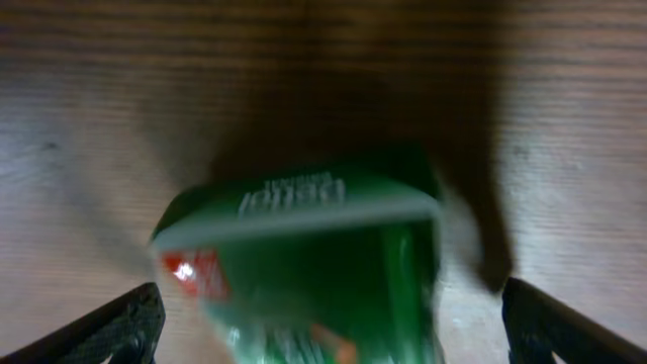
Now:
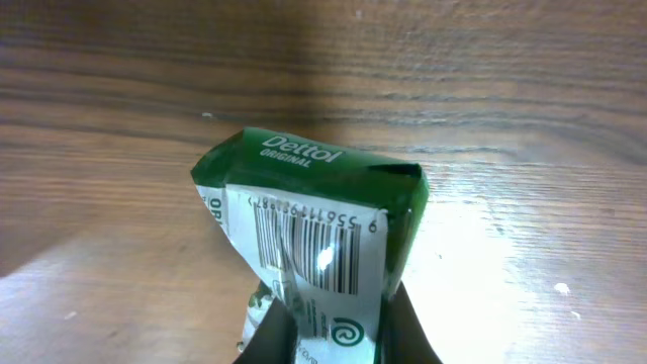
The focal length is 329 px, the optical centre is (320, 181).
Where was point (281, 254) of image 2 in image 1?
moved
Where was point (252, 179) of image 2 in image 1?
moved
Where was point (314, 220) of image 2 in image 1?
moved
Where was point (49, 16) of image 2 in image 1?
out of view
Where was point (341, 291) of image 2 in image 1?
moved
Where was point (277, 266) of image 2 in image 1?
moved
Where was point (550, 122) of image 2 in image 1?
out of view
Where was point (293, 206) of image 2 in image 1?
moved
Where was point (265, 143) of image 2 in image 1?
moved
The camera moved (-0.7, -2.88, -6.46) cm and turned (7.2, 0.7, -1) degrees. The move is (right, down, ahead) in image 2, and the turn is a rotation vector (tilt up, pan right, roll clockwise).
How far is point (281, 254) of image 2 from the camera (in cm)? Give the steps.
Same point in image 1: it moved, so can't triangulate
Depth by eye ≈ 6.6 cm
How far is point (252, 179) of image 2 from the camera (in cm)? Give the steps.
Same point in image 1: it moved, so can't triangulate
Depth by eye ≈ 6.7 cm
